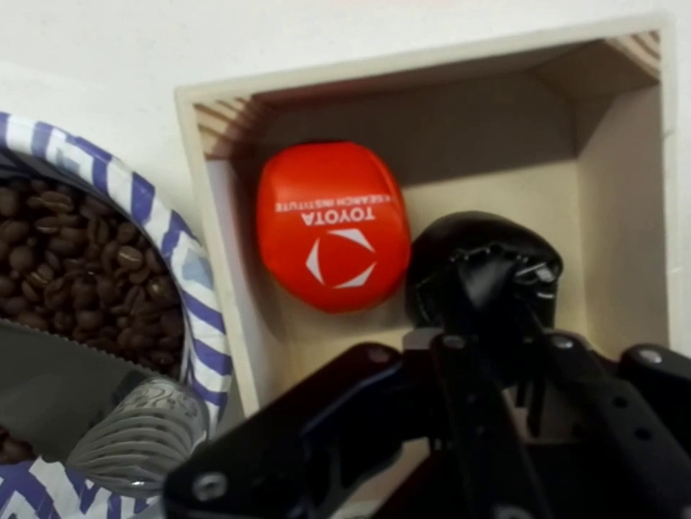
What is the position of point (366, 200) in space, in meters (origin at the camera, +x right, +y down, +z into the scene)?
(0.006, -0.017, 0.153)

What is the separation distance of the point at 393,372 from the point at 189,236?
0.09 m

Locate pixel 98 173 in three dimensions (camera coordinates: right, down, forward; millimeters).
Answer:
(-75, -26, 165)

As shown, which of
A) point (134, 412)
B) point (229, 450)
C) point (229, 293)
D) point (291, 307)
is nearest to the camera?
point (229, 450)

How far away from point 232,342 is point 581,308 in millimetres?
139

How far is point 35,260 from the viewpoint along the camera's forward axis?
19.8 centimetres

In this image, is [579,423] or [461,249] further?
[461,249]

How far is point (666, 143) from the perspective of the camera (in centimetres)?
14.1

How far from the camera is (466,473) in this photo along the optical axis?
0.08m

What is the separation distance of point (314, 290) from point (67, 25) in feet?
0.43

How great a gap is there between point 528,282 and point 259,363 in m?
0.09

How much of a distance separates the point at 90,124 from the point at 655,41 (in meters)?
0.19

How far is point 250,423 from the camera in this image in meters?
0.10

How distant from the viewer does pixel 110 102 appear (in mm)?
198

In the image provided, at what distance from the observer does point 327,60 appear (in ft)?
0.64

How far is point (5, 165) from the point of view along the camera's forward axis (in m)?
0.18

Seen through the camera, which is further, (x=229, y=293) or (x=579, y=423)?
(x=229, y=293)

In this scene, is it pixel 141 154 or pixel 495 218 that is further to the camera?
pixel 141 154

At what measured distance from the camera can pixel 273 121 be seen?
19.5 cm

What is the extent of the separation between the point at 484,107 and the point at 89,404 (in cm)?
17.2

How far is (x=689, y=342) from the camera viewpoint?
0.709ft

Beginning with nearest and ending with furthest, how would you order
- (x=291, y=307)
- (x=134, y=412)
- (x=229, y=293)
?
(x=229, y=293), (x=134, y=412), (x=291, y=307)

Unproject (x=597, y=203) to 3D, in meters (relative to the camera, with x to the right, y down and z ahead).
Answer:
(0.094, -0.021, 0.191)
